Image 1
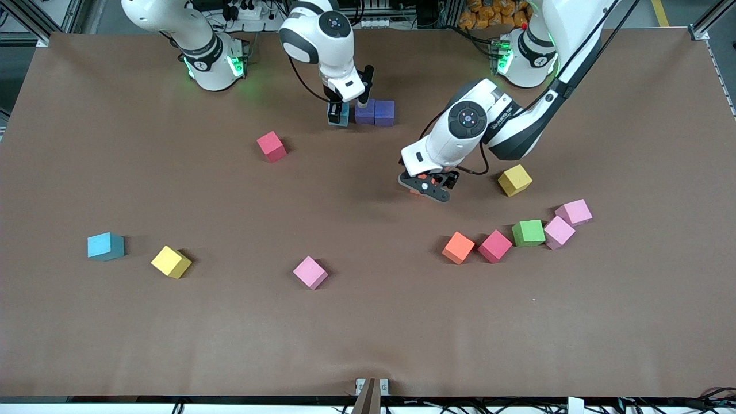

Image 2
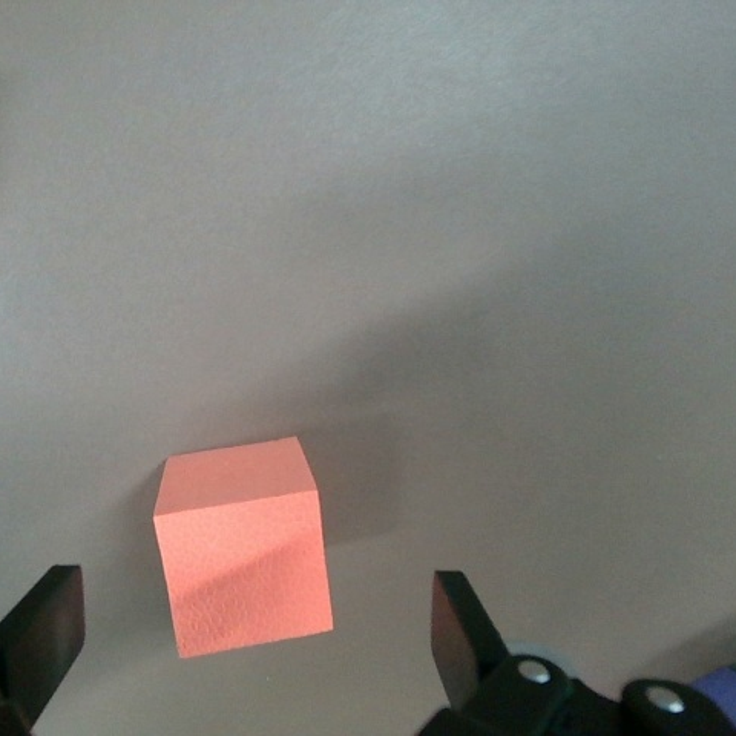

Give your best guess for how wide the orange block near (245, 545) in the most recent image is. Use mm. 59 mm
